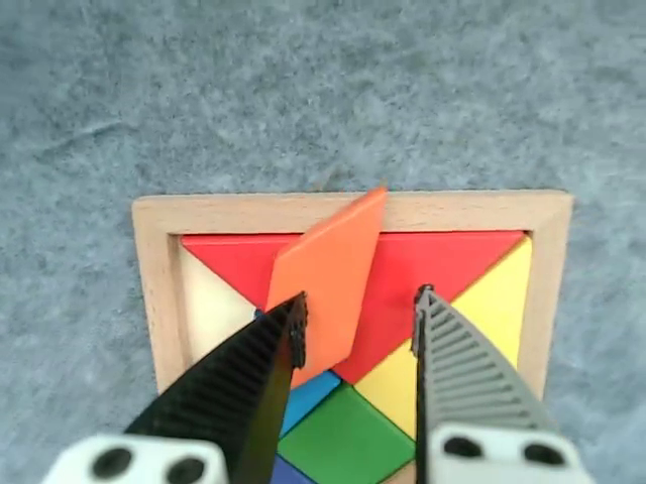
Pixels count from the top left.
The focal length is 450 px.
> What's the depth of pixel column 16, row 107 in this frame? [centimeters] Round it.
13 cm
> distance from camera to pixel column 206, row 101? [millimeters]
124 mm
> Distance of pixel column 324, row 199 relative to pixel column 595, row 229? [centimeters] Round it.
8 cm
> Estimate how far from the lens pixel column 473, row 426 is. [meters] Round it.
0.08 m
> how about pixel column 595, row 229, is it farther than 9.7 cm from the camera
yes
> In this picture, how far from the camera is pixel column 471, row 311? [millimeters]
133 mm
